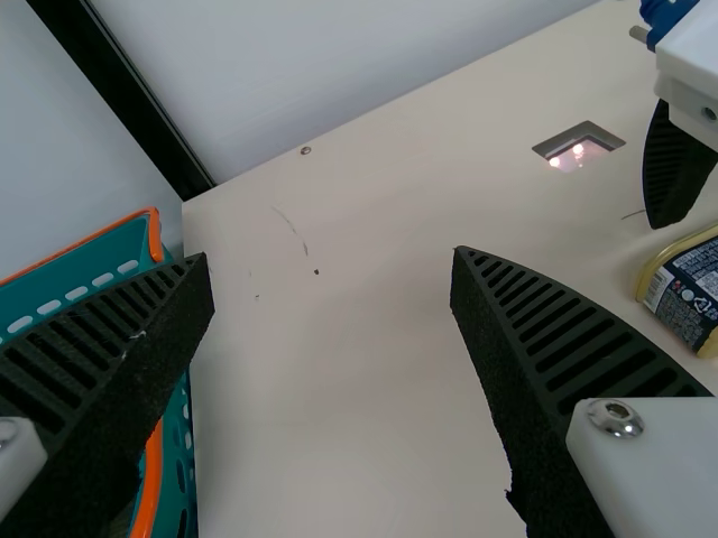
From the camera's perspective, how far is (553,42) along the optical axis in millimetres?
533

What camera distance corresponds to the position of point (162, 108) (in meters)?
0.508

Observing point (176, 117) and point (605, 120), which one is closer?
point (605, 120)

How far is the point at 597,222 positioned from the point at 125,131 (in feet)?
1.697

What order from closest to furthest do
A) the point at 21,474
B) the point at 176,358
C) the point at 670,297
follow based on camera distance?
1. the point at 21,474
2. the point at 176,358
3. the point at 670,297

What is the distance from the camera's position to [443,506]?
9.52 inches

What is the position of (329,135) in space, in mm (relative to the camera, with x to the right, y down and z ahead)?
(-38, -159, 549)

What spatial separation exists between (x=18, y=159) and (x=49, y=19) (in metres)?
0.185

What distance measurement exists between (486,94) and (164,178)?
41.8cm

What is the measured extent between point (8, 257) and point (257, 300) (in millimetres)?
419

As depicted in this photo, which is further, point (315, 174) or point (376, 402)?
point (315, 174)

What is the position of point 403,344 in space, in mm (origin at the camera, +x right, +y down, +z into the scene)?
(32, 60, 319)

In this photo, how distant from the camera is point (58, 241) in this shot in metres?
0.582

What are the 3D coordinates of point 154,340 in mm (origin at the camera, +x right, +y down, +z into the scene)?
(-47, 18, 100)

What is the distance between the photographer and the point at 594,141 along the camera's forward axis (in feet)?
1.301

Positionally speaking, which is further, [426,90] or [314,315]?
[426,90]

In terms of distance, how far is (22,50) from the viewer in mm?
444

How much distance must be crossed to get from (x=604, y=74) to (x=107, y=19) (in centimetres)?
52.3

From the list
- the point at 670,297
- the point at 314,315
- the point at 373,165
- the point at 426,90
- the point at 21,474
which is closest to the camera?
the point at 21,474

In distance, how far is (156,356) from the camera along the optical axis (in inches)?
3.98

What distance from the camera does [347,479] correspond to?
0.268 metres

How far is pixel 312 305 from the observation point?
1.215ft

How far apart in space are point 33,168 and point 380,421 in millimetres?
513
